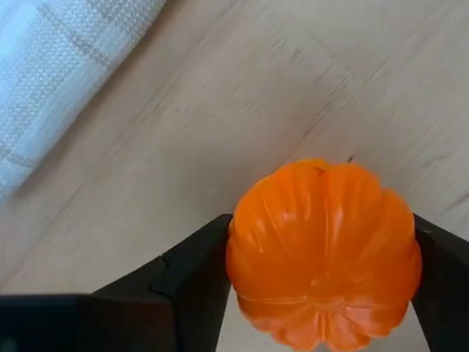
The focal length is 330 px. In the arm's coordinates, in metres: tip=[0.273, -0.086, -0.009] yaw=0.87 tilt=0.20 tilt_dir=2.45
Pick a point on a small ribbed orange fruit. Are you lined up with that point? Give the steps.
Small ribbed orange fruit: at (324, 251)
Spot straight below the gripper: (307, 228)
Error right in the image ~ 0.000 m
Error up in the image ~ 0.008 m, after correcting for the viewing angle (in raw pixels, the point is below the landing spot)
Image right, in the arm's axes = (cos(yaw), sin(yaw)) = (cos(0.87), sin(0.87)) = (0.645, 0.764)
Image up, in the arm's axes = (-sin(yaw), cos(yaw)) = (-0.764, 0.645)
Move = error right * image right + error up * image up = 0.000 * (0.645, 0.764) + 0.008 * (-0.764, 0.645) = (-0.006, 0.005) m
Target = tip + move = (0.273, -0.086) + (-0.006, 0.005) = (0.267, -0.081) m
Distance to move = sqrt((-0.006)**2 + 0.005**2) = 0.008 m
Lined up (within 0.02 m)? 0.008 < 0.02, so yes
